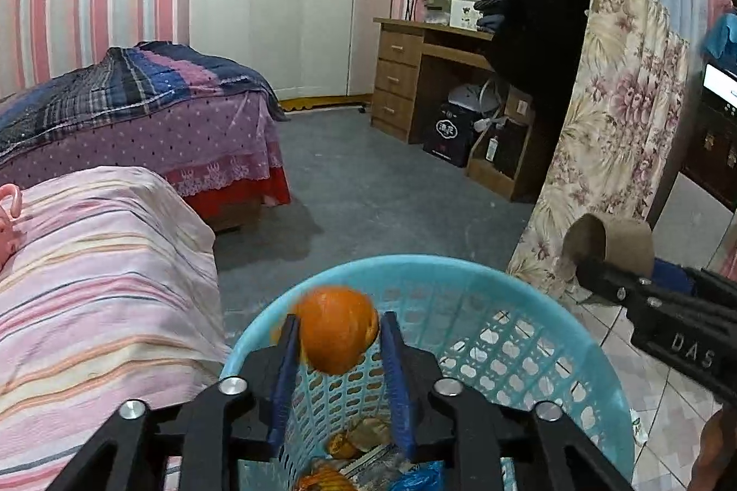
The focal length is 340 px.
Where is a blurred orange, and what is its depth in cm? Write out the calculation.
Location: (334, 331)
Endpoints: (328, 286), (347, 371)
Apparent span = sqrt((347 - 328)^2 + (371 - 286)^2) = 87 px
True span: about 3.1 cm
Depth = focal length * true span / apparent span = 340 * 3.1 / 87 = 12.1 cm
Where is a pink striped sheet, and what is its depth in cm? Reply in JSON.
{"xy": [83, 309], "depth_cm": 18.1}
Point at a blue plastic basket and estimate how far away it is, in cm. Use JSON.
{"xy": [585, 347], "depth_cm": 18.1}
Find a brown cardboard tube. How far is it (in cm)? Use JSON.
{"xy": [612, 244], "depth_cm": 13.5}
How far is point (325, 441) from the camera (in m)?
0.315
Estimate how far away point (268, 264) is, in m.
0.986
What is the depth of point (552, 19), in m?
0.827
